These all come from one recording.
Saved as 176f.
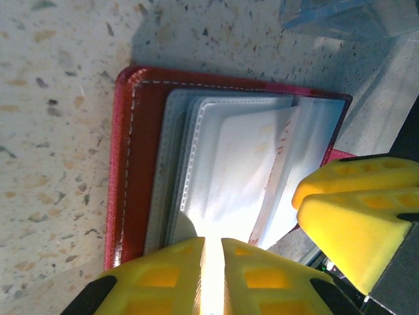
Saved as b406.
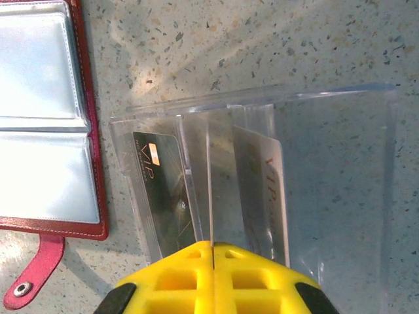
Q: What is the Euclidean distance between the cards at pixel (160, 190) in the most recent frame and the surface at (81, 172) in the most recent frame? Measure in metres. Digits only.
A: 0.053
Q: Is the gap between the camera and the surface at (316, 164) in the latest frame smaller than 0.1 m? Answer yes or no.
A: no
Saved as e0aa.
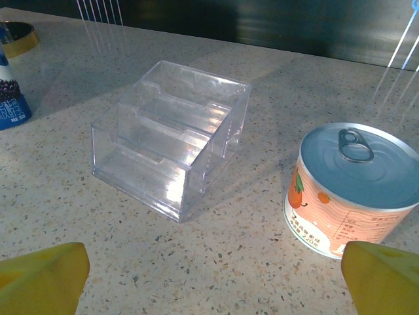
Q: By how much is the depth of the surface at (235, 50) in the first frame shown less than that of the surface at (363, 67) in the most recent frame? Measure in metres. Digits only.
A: 0.303
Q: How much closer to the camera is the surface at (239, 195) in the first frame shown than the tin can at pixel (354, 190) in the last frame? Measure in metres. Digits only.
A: 0.042
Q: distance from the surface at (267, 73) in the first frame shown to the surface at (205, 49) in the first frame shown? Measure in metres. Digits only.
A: 0.036
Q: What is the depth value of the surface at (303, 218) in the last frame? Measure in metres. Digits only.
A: 0.175
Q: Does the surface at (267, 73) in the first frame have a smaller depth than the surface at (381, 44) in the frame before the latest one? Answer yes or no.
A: yes
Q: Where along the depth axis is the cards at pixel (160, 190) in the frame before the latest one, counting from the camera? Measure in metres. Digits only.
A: 0.155
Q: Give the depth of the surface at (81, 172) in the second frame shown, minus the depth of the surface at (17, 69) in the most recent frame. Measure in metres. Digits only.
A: -0.233
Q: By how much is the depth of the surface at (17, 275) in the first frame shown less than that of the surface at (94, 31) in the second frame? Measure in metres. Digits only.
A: 0.082
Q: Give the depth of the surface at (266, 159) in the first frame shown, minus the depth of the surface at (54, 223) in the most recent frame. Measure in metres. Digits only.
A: -0.092
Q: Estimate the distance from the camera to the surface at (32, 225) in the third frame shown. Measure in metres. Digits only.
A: 0.199
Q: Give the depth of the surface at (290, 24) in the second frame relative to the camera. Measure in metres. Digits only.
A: 0.124
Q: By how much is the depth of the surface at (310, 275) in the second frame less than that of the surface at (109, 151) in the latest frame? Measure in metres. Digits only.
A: 0.082
